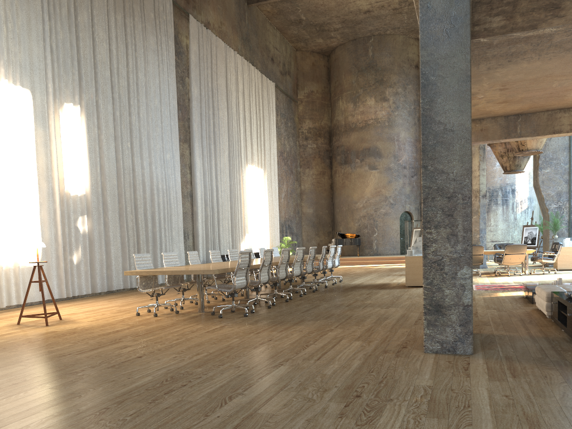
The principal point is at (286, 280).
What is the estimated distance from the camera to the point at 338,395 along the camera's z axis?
11.5 ft

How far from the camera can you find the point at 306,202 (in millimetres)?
27332

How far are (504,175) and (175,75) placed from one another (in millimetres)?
16299

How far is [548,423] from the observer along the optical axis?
9.38 feet

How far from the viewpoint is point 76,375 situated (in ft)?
14.3

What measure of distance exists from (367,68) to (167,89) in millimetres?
14061

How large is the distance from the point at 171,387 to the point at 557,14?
507 centimetres

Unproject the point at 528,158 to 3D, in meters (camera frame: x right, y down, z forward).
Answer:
(9.54, -4.83, 19.35)

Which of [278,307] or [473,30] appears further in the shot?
[278,307]

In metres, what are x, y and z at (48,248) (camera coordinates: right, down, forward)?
(-5.07, -0.70, 10.50)

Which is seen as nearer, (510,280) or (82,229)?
(82,229)

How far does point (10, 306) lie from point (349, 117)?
20628 millimetres

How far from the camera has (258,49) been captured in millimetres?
21804

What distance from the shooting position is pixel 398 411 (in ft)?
10.3

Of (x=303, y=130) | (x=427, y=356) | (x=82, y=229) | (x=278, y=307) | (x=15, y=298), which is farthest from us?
(x=303, y=130)

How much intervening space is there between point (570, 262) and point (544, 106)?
6212 millimetres

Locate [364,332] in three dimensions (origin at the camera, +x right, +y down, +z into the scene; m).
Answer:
(0.95, 0.62, 5.95)

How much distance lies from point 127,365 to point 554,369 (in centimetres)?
376

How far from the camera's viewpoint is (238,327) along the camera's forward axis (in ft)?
21.7

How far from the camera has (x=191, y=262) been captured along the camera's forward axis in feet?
31.8

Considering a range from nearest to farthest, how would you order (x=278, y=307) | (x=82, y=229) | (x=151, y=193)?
1. (x=278, y=307)
2. (x=82, y=229)
3. (x=151, y=193)

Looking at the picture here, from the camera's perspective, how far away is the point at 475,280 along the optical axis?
41.2 feet

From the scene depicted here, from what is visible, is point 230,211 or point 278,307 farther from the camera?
point 230,211
